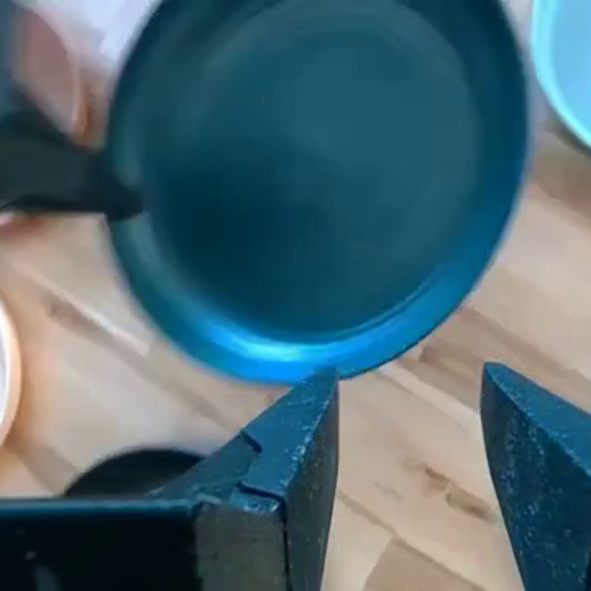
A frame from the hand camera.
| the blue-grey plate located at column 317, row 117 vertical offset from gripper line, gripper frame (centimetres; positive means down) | -4.7 |
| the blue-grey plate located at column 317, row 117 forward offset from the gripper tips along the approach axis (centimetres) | 16.0 |
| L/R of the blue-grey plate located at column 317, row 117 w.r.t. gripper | left |
